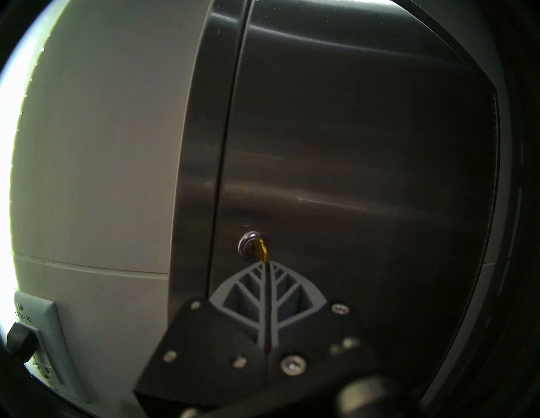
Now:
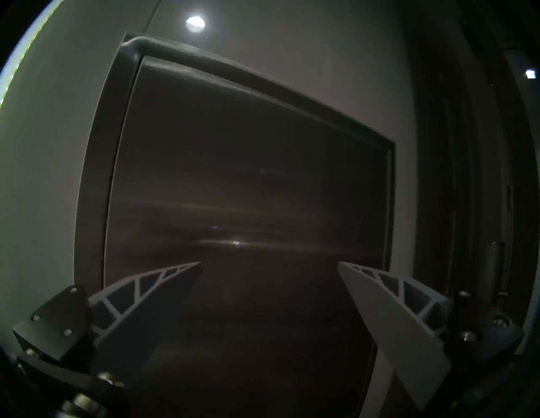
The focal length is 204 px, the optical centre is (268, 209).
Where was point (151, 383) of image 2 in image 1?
hidden
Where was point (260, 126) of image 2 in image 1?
[393, 26]
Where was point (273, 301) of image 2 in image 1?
[402, 234]
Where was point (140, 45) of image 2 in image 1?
out of view
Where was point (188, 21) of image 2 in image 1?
out of view
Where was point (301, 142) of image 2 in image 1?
[430, 55]
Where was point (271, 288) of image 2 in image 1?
[402, 218]
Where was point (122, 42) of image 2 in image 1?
out of view
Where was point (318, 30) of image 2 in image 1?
out of view
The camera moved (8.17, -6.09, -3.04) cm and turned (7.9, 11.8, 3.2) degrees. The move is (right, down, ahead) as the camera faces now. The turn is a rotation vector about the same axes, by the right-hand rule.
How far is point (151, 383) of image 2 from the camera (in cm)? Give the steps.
Match in image 1: hidden, so can't triangulate
Depth ≈ 16.3 cm
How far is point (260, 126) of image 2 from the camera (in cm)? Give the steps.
Match in image 1: (393, 26)
Lens distortion: too large to triangulate
Depth ≈ 22.2 cm
